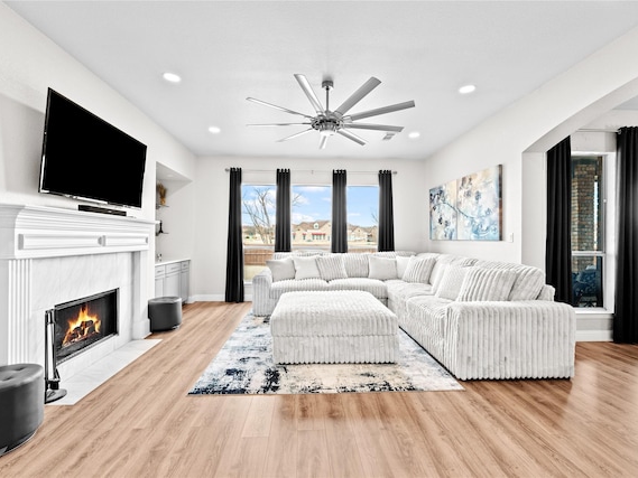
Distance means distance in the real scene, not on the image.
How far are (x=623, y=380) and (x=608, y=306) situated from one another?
5.06 ft

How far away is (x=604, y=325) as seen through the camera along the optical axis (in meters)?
3.79

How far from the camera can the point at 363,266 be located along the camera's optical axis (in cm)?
563

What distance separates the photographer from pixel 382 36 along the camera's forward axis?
2430 millimetres

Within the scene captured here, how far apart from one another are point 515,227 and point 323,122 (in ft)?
7.81

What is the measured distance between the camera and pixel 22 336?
216 centimetres

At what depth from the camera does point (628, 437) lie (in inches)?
76.0

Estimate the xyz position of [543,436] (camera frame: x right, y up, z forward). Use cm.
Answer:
(130, -114, 193)

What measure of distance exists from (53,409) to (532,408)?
3.22m

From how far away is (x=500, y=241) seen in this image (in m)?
3.90

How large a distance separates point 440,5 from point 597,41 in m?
1.40

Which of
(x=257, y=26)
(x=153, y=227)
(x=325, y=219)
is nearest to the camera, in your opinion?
(x=257, y=26)

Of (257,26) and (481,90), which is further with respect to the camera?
(481,90)

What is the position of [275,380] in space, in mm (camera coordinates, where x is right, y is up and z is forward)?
(-352, -1132, 2657)

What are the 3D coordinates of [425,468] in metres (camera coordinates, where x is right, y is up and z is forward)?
(0.53, -1.14, 1.66)

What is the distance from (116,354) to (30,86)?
7.96 ft

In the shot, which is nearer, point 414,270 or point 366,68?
point 366,68

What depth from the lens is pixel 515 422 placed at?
2070mm

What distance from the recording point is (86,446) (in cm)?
183

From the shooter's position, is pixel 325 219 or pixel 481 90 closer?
pixel 481 90

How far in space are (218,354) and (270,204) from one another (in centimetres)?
352

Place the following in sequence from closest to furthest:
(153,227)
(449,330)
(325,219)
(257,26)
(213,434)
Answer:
1. (213,434)
2. (257,26)
3. (449,330)
4. (153,227)
5. (325,219)

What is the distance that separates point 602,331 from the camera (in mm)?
3782
